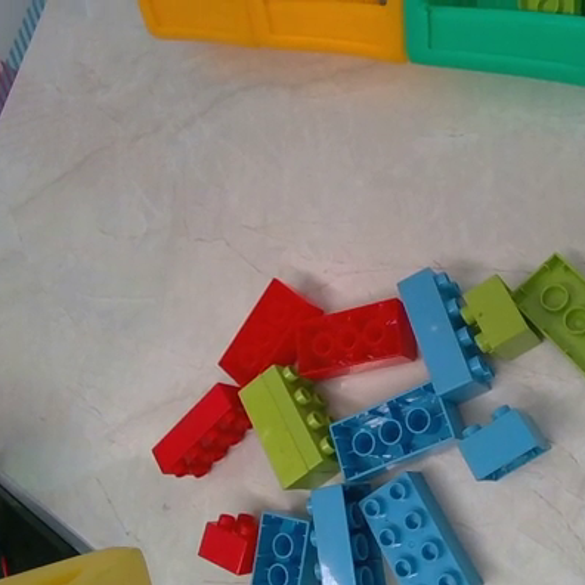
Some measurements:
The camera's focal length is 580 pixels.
Q: Ranking the objects by how close they appear to the image's bottom edge, closest first, does the lime green brick at x=562, y=303 rank above the blue brick at x=430, y=565? Answer in JSON.
A: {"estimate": "no"}
Q: Working up from the photo's lower edge, would the blue brick at x=430, y=565 be met sooner than the lime green brick at x=562, y=303? Answer in JSON.
A: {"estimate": "yes"}
Q: To find the blue brick at x=430, y=565 in the image after spotting the lime green brick at x=562, y=303, should I look right or left? Answer in JSON.
A: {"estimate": "left"}
Q: Listing the blue brick at x=430, y=565 and the lime green brick at x=562, y=303 by position from left to right, someone accidentally reversed the order. Which ended up last, the blue brick at x=430, y=565 or the lime green brick at x=562, y=303? Answer in JSON.
A: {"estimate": "the blue brick"}
